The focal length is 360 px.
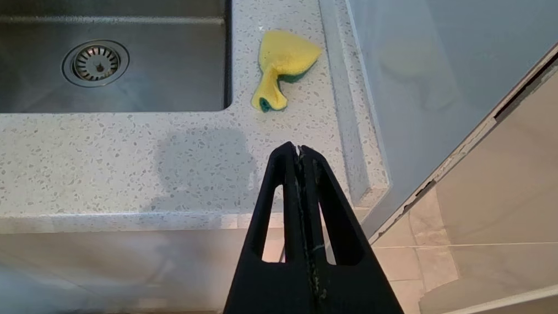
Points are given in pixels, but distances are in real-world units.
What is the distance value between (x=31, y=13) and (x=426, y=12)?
71.3cm

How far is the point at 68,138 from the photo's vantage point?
0.961 feet

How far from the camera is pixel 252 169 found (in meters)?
0.293

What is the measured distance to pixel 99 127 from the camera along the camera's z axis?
302 millimetres

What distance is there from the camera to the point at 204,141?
0.302 m

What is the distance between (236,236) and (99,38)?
528 mm

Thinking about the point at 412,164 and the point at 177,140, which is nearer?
the point at 412,164

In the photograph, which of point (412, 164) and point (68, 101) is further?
point (68, 101)

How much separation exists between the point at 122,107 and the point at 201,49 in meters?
0.181

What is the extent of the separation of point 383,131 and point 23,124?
0.980 feet

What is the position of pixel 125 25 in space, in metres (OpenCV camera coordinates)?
(-0.290, -0.249, 0.666)

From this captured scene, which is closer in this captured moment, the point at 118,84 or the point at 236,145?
the point at 236,145

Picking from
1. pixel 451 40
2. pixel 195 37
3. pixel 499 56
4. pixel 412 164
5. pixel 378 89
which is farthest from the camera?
pixel 195 37

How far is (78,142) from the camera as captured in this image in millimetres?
292

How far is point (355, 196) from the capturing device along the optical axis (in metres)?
0.282

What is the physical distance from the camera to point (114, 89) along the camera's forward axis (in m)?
0.593

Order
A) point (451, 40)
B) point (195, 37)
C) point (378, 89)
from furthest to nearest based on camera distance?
point (195, 37), point (378, 89), point (451, 40)

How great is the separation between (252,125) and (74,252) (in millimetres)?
214

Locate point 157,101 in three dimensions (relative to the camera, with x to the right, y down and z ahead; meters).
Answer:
(-0.203, -0.093, 0.587)

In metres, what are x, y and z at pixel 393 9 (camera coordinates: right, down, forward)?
(0.079, -0.102, 0.253)

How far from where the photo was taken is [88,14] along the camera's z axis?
2.143 ft

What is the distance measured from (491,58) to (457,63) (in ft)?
0.077

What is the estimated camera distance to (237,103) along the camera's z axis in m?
0.327
